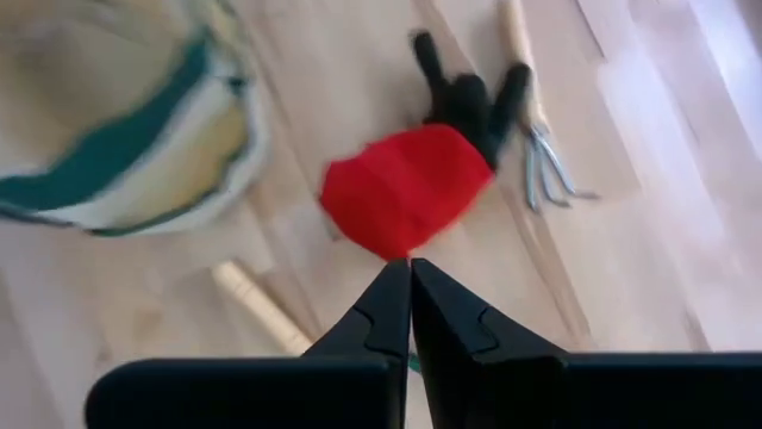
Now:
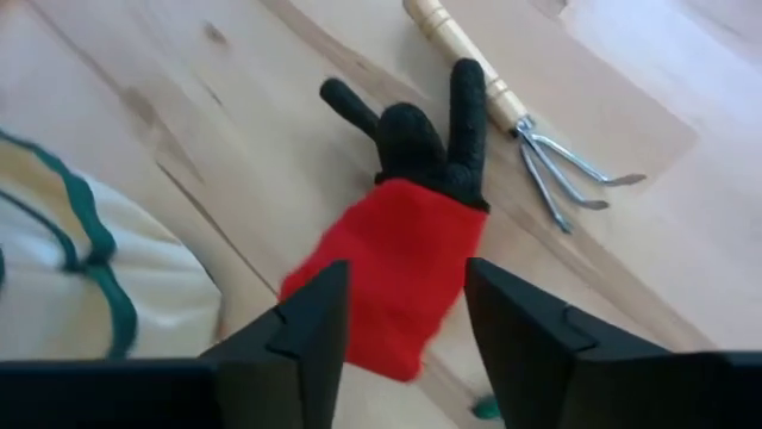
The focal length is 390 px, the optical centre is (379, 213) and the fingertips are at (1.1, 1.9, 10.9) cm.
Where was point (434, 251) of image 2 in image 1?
[454, 185]
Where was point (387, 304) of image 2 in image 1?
[409, 208]
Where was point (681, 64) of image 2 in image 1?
[653, 137]
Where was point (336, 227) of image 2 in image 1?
[384, 143]
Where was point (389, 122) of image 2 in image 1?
[460, 85]
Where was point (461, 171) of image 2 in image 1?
[492, 139]
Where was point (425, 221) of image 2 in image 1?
[457, 162]
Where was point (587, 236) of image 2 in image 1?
[544, 223]
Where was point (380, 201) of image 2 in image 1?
[428, 136]
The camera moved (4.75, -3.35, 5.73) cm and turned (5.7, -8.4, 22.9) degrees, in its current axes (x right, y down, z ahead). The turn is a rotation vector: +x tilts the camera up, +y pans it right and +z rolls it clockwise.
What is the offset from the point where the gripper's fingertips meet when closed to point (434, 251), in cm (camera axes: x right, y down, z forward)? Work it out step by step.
In image 1: (454, 185)
Lens distortion: small
Without the rotation = (454, 185) rotated by (-5.7, 8.4, -22.9) degrees = (503, 183)
Shift in x = 503 - 434 = 69 px
Pixels from centre = 503 - 379 = 124 px
Depth = (focal length × move right - pixels from centre × move ahead) / shift = (390 × 4.75 - 124 × 5.73) / 69 = (1852.5 - 710.52) / 69 = 1141.98 / 69 = 16.6 cm
Right of the camera = (x - centre x) × depth / focal length = (434 - 379) × 16.6 / 390 = 2.3 cm
Down from the camera = (y - centre y) × depth / focal length = (251 - 213) × 16.6 / 390 = 1.6 cm
Offset = (right, down, depth) - fingertips = (2.3, 1.6, 16.6) - (1.1, 1.9, 10.9) = (1.2, -0.3, 5.7) cm
If I closed now, would that point be between the fingertips? no
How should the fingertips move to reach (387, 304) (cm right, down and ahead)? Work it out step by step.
In image 1: (409, 208)
Lens distortion: small
Without the rotation = (409, 208) rotated by (-5.7, 8.4, -22.9) degrees = (470, 223)
Shift in x = 470 - 387 = 83 px
Pixels from centre = 470 - 379 = 91 px
Depth = (focal length × move right - pixels from centre × move ahead) / shift = (390 × 4.75 - 91 × 5.73) / 83 = (1852.5 - 521.43) / 83 = 1331.07 / 83 = 16.0 cm
Right of the camera = (x - centre x) × depth / focal length = (387 - 379) × 16.0 / 390 = 0.3 cm
Down from the camera = (y - centre y) × depth / focal length = (304 - 213) × 16.0 / 390 = 3.7 cm
Offset = (right, down, depth) - fingertips = (0.3, 3.7, 16.0) - (1.1, 1.9, 10.9) = (-0.8, 1.8, 5.1) cm
If I closed now, would that point be between the fingertips? no
